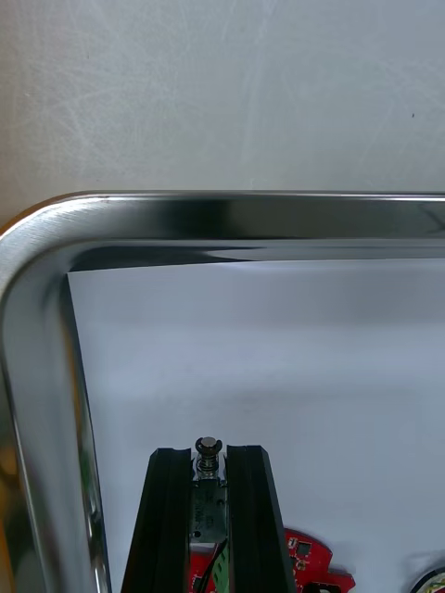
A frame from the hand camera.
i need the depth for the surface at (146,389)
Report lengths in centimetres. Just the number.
13.3
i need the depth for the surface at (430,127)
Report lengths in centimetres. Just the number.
11.7
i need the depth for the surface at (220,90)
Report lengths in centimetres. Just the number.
11.0
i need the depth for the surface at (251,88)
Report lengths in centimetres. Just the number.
11.1
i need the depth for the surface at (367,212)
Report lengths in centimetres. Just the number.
9.2
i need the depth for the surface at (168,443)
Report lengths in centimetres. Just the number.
14.0
